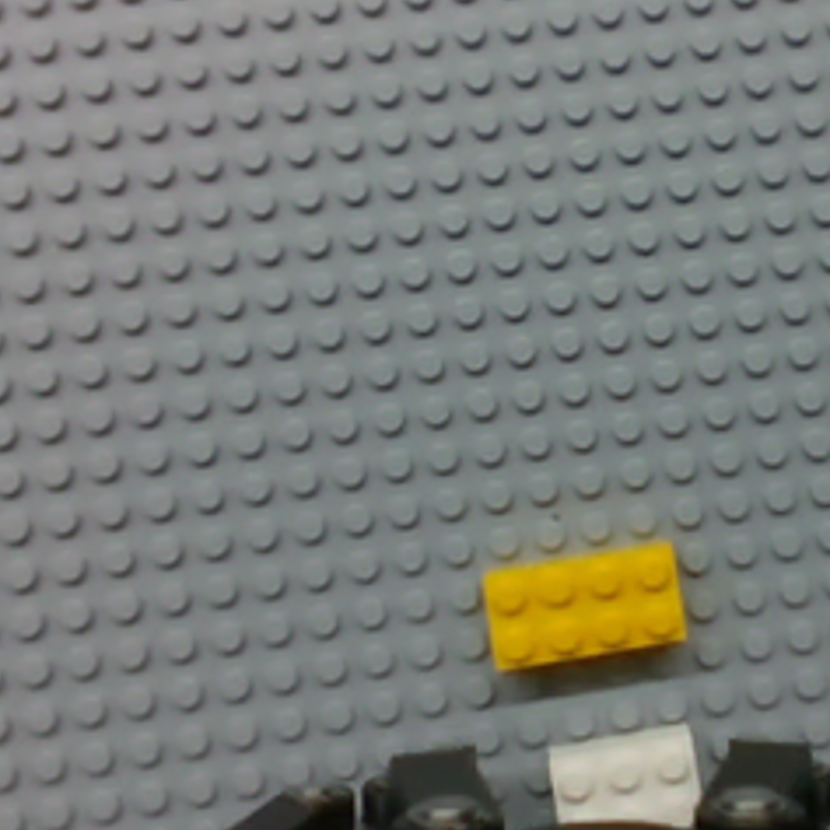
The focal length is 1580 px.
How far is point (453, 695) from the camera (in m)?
0.269
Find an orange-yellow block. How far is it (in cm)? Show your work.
Position in the image: (583, 607)
Edge pixels: (491, 622), (678, 591)
Span in pixels = √((678 − 491)² + (622 − 591)²) = 190 px
True span ≈ 3.1 cm
Distance from the camera = focal length × true span / span in pixels = 1580 × 3.1 / 190 = 25.8 cm
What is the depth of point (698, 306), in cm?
27.3
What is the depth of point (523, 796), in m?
0.270
